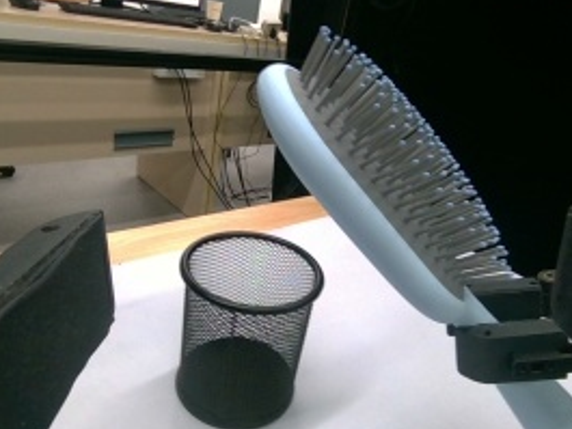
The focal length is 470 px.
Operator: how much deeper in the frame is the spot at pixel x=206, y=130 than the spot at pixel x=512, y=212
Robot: Looks like 0.39 m.
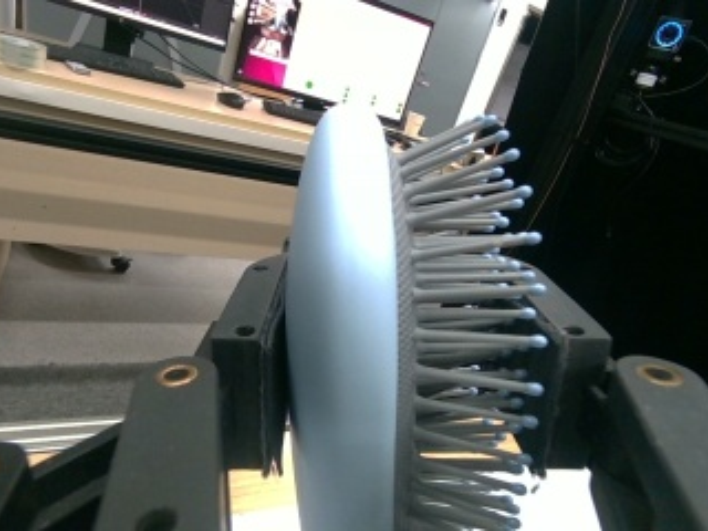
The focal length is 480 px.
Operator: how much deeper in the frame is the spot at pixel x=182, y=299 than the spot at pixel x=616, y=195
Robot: Looks like 0.42 m.
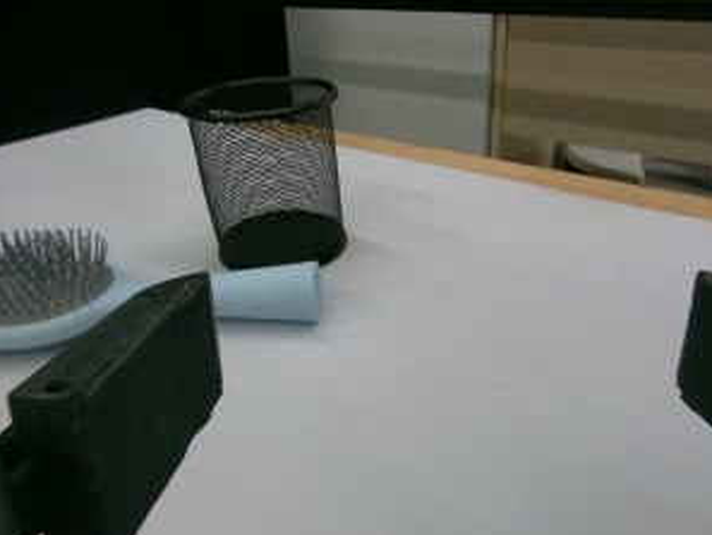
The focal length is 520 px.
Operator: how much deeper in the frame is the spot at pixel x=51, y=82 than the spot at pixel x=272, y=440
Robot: Looks like 0.94 m.
